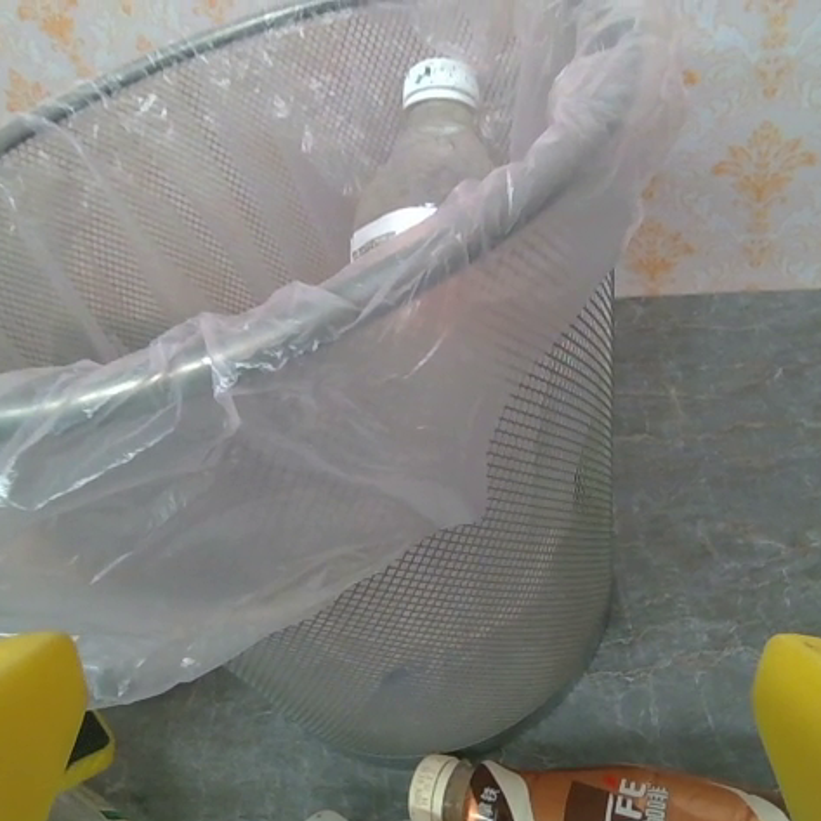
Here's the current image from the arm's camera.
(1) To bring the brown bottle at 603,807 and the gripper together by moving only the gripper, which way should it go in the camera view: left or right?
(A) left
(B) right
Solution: (B)
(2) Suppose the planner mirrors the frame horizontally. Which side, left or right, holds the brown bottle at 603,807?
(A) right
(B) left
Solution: (B)
